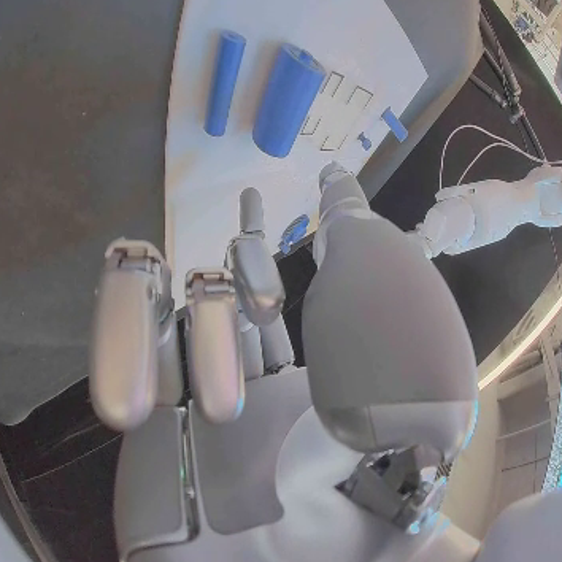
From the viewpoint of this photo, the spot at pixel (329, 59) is 12.9 centimeters away.
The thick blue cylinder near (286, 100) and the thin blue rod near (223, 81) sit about 4.3 centimeters from each other.
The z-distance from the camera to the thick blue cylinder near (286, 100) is 11.4 centimeters.
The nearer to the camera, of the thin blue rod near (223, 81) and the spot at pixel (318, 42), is the thin blue rod near (223, 81).
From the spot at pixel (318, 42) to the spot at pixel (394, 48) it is 11.7 centimeters.
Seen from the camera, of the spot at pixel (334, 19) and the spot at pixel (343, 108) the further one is the spot at pixel (343, 108).
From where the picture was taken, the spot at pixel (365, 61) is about 14.7 centimeters away.
